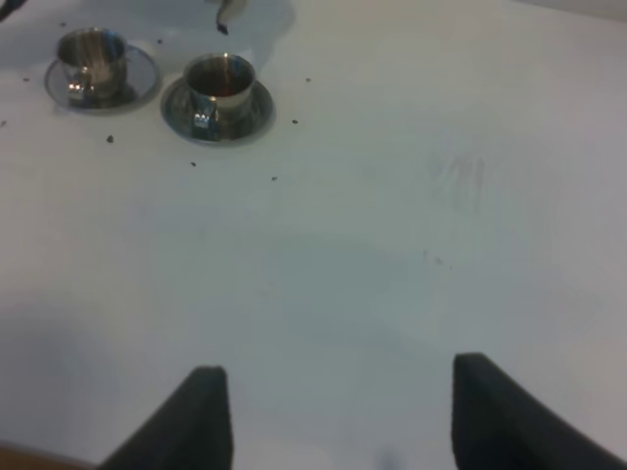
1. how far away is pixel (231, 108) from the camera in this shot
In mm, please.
515 millimetres
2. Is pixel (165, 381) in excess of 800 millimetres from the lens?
No
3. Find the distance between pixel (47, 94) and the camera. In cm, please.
54.5 centimetres
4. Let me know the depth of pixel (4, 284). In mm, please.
418 millimetres
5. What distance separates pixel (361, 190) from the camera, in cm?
50.4 centimetres
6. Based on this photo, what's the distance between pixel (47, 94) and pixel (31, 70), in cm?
4.1 centimetres
